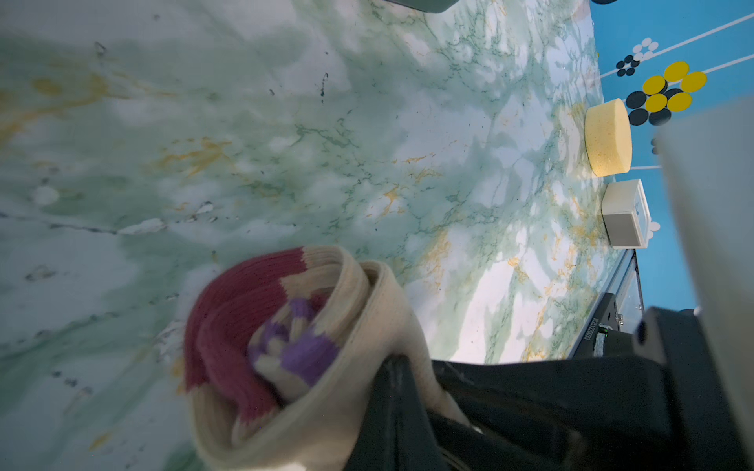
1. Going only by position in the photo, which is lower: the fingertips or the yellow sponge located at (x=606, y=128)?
The fingertips
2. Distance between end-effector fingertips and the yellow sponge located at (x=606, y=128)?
About 0.438 m
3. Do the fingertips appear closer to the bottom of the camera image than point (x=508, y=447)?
No
